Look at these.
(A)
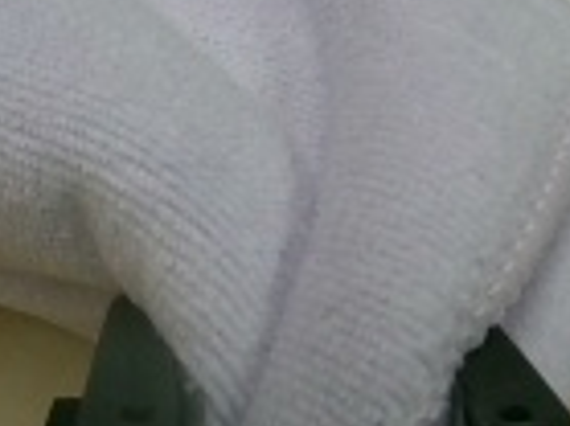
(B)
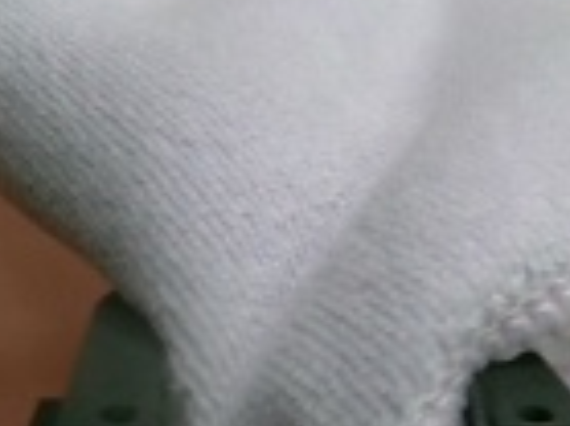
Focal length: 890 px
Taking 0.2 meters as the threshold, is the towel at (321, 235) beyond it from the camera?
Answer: No.
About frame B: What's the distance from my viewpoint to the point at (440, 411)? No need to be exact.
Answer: 0.08 meters.
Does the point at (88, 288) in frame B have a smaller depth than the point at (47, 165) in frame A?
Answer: No.
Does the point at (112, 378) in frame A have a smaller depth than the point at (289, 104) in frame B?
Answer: Yes.
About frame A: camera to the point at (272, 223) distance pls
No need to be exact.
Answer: 0.10 meters.
